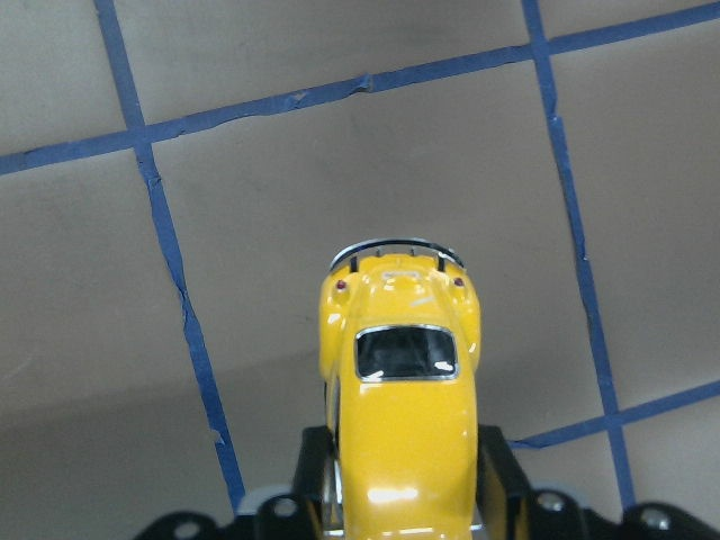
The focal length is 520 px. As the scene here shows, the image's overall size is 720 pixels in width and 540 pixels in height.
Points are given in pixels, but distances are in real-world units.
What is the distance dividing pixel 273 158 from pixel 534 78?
16.3 centimetres

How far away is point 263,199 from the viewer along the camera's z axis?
0.304 meters

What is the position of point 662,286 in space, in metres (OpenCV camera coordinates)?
(0.190, 0.010, 0.332)

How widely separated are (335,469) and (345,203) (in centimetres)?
18.7

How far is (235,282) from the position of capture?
0.305 meters

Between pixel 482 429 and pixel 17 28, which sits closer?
pixel 482 429

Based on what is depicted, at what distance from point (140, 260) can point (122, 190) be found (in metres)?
0.040

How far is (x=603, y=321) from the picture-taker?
33.0 centimetres

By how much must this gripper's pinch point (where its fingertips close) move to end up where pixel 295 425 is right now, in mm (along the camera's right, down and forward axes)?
(-52, 36, 155)

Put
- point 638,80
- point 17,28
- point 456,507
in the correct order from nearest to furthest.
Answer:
point 456,507
point 17,28
point 638,80

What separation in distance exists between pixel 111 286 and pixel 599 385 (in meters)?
0.302

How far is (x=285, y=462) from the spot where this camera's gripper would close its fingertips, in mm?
176

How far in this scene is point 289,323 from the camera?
1.018ft

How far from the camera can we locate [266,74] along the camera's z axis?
299 millimetres

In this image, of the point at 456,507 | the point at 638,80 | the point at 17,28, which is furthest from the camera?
the point at 638,80

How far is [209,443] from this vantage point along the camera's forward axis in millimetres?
310

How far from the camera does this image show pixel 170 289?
11.89 inches

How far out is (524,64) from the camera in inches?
12.33

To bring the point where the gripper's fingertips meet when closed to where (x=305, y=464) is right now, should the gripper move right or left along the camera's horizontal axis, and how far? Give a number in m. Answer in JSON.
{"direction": "left", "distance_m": 0.026}

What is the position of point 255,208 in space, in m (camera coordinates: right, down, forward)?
(-0.062, -0.036, 0.304)

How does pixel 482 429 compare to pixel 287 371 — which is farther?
pixel 287 371

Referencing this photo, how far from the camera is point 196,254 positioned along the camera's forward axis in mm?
302

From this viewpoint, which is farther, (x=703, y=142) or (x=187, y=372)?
(x=703, y=142)

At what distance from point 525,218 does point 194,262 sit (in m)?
0.200

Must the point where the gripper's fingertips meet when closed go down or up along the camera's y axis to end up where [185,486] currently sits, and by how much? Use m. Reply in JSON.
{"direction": "down", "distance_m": 0.071}

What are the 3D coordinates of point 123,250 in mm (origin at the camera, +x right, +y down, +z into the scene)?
(-136, -11, 298)

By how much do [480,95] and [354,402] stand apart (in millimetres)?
232
